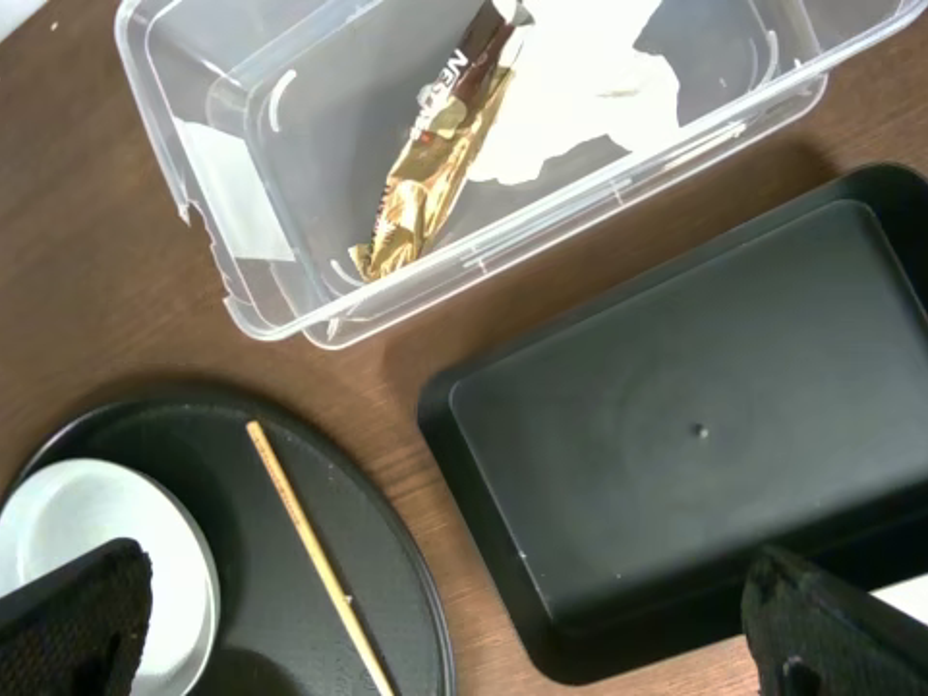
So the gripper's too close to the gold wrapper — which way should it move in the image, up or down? down
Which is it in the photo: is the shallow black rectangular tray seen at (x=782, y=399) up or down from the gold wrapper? down
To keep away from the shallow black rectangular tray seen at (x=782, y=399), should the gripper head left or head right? left
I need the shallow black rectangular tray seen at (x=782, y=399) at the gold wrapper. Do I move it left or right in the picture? left
